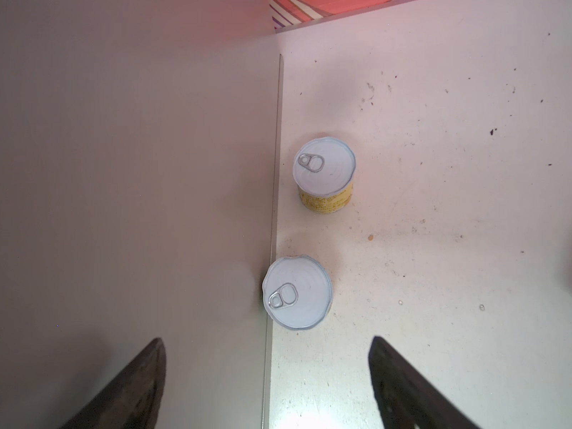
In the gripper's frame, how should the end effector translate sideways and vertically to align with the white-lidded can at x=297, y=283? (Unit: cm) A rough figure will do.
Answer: Shift 4 cm to the right and 9 cm down.
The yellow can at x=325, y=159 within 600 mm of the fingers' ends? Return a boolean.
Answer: True
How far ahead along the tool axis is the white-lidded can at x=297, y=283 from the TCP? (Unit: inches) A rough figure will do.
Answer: Something like 5 in.
